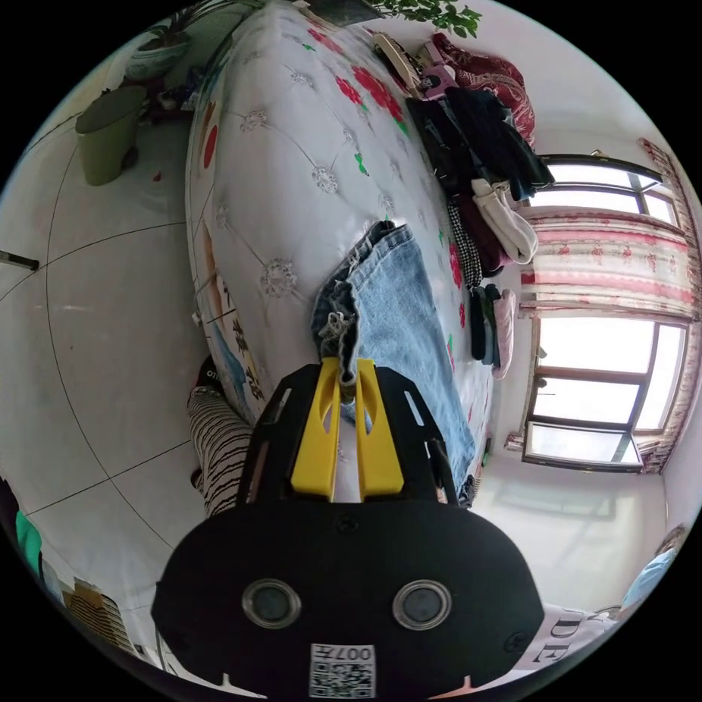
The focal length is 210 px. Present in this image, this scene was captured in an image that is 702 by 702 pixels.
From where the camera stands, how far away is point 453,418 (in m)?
0.500

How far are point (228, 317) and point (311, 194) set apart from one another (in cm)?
21.9

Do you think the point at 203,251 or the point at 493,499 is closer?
the point at 203,251

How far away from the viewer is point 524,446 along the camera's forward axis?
1.522m

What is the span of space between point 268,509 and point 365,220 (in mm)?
273

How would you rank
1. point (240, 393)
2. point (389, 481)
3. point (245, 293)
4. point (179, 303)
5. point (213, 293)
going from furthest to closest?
point (179, 303) > point (240, 393) > point (213, 293) > point (245, 293) > point (389, 481)

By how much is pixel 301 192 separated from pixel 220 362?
1.448 feet

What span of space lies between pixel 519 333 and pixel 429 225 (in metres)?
1.721

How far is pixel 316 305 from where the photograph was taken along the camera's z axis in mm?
182

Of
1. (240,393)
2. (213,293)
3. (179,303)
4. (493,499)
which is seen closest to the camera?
(213,293)

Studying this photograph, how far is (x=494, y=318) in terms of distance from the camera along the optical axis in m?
0.640

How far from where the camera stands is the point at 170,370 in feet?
2.039

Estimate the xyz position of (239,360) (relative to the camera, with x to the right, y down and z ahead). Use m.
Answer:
(-0.181, 0.014, 0.319)

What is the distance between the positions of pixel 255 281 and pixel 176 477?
37.75 inches

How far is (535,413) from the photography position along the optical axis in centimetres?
174.9

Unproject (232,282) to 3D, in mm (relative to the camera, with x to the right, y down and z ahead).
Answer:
(-131, -77, 210)

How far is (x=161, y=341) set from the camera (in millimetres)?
590

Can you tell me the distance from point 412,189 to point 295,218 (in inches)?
12.75

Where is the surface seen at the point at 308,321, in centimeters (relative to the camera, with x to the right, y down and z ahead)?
(-3.7, -2.6, 18.6)

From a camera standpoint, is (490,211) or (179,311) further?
(179,311)

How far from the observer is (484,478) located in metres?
1.753

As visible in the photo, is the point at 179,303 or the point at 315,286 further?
the point at 179,303

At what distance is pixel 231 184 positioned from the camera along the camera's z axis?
160 millimetres
